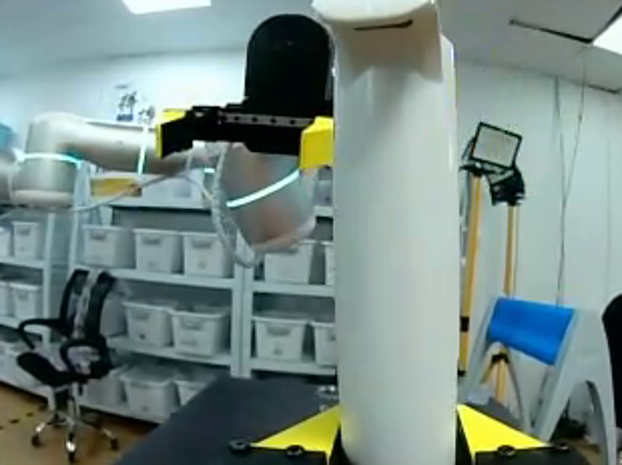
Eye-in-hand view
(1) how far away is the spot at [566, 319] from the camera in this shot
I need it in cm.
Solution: Around 38 cm.
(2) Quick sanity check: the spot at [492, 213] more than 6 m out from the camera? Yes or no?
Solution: No.
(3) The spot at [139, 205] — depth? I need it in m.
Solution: Around 2.39 m.
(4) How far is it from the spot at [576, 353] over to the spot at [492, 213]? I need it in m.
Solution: Around 2.48 m.
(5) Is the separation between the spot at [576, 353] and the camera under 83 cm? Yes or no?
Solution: Yes.
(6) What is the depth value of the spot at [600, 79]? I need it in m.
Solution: Around 2.52 m.
